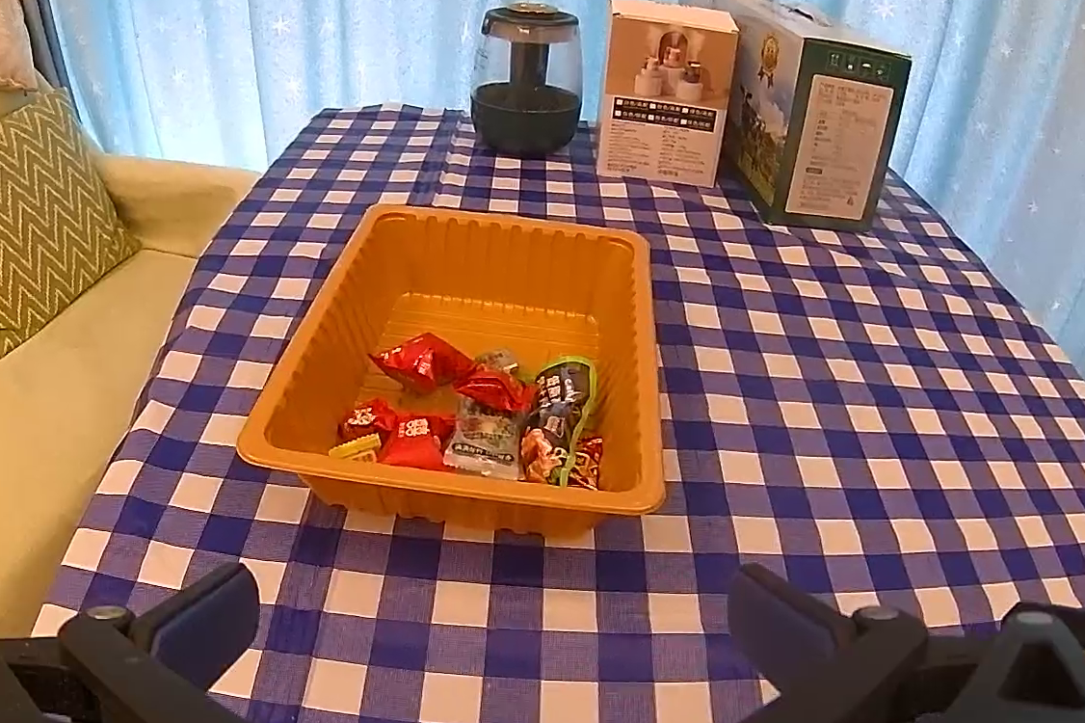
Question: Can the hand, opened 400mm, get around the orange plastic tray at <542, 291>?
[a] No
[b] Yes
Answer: [b] Yes

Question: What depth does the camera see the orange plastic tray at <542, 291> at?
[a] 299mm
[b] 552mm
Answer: [b] 552mm

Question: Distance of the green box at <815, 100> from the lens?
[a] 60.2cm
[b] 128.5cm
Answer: [a] 60.2cm

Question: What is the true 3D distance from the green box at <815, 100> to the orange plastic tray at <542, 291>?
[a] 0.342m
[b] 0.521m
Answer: [a] 0.342m

